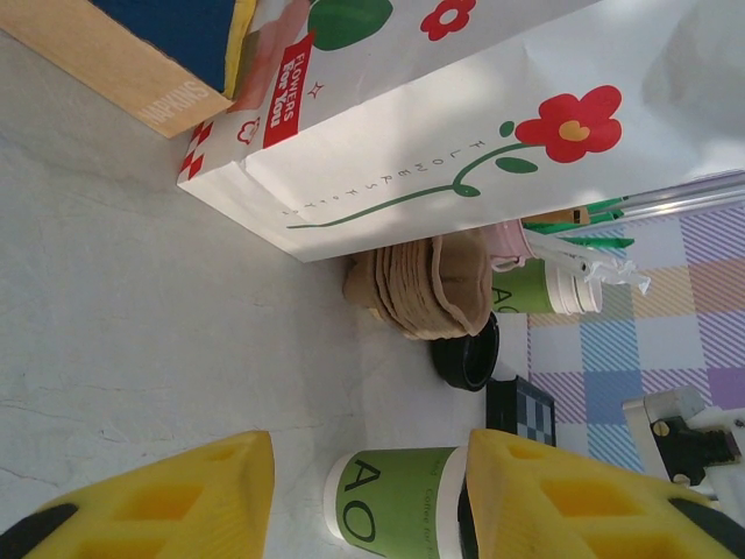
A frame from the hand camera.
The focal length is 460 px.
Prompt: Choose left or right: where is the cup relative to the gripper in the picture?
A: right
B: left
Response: A

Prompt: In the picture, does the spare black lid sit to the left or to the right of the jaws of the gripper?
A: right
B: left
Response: A

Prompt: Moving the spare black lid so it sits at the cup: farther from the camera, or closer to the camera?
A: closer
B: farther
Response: A

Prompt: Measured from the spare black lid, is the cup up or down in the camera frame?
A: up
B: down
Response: B

